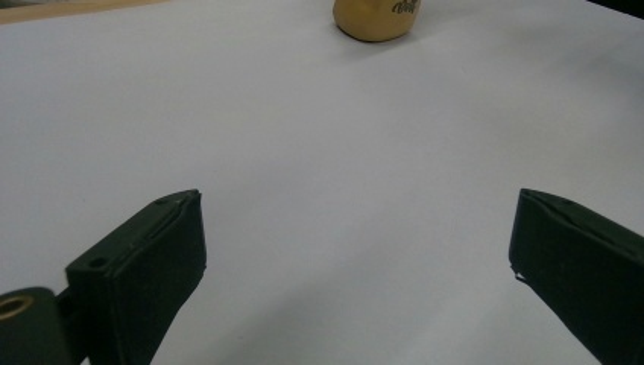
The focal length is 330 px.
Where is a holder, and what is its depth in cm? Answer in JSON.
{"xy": [375, 19], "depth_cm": 29.9}
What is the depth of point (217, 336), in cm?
13.0
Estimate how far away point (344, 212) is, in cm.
17.8
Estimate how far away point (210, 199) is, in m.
0.175
